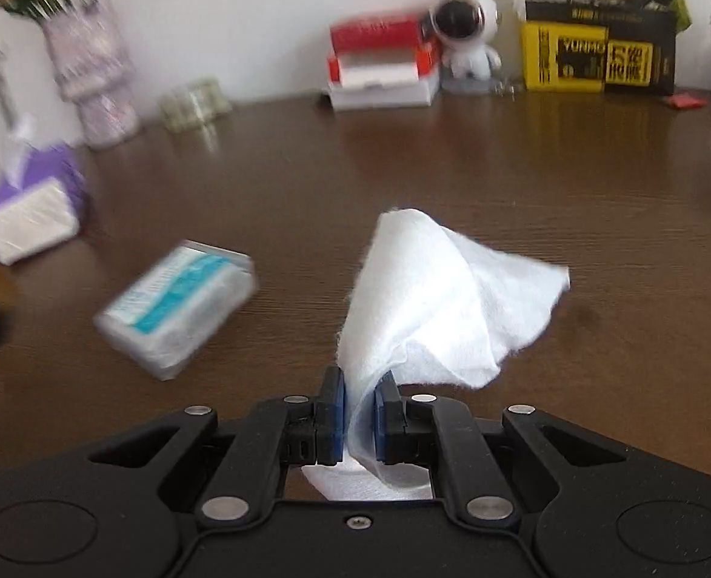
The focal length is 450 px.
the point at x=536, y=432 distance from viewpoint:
8cm
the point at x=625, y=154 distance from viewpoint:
35cm
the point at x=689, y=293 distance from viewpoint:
19cm
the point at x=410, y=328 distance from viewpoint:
14cm
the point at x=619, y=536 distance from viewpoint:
5cm
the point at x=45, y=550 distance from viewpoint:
4cm
